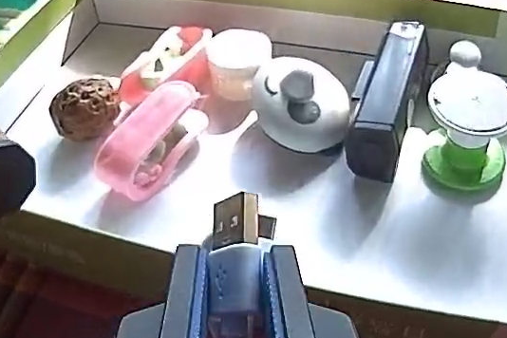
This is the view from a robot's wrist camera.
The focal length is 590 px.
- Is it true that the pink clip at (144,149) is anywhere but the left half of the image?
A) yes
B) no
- B) no
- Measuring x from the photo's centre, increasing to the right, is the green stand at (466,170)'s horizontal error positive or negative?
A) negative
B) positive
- B) positive
